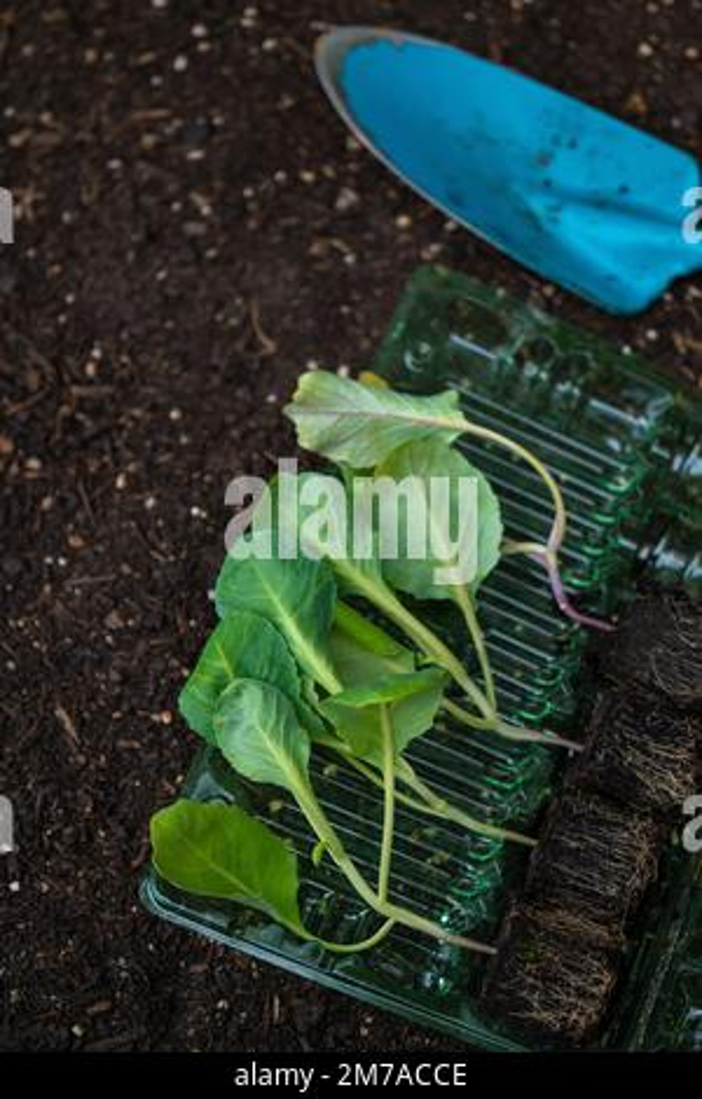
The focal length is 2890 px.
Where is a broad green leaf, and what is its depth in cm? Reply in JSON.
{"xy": [366, 419], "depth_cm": 101.3}
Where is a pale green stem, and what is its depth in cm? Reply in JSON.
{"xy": [427, 796], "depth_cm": 100.5}
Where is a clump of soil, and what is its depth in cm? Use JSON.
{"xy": [548, 978], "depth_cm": 97.5}
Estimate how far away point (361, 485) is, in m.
1.016
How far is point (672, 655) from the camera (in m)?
1.004
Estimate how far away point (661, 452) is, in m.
1.087
